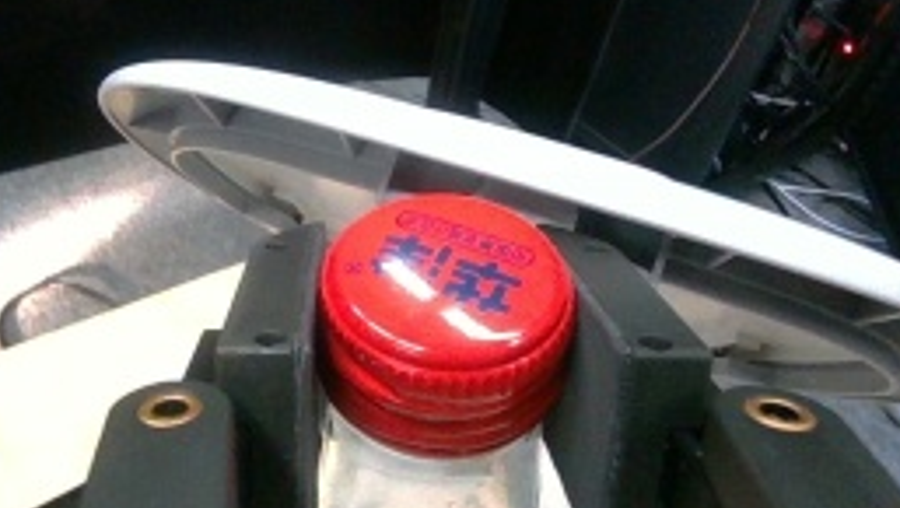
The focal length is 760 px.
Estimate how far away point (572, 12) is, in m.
1.39
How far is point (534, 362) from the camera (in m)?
0.08
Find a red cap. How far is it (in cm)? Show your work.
Position in the image: (439, 264)
Opposite edges: (323, 325), (572, 325)
Apparent size = 572 − 323 = 249 px
True size ≈ 2.8 cm
Depth = focal length × true size / apparent size = 760 × 2.8 / 249 = 8.5 cm
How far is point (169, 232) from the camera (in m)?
1.57
